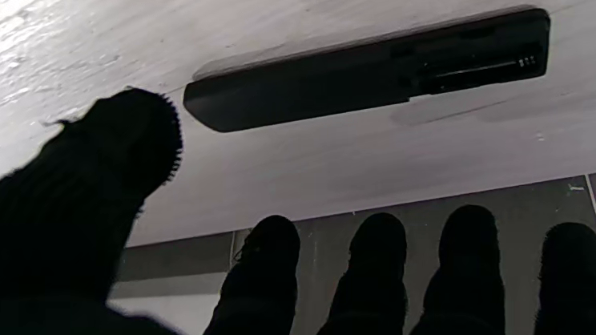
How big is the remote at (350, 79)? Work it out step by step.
Actual size ≈ 14.6 cm
Edges: (192, 113), (547, 38)
Apparent size = sqrt((547 - 192)^2 + (113 - 38)^2) = 363 px
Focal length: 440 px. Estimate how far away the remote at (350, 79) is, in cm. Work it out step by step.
Depth = focal length * actual size / apparent size = 440 * 14.6 / 363 = 17.7 cm
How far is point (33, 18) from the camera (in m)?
0.15
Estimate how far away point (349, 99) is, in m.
0.19
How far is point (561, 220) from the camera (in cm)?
34.6
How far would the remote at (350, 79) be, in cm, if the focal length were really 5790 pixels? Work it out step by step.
Depth = focal length * actual size / apparent size = 5790 * 14.6 / 363 = 232.9 cm
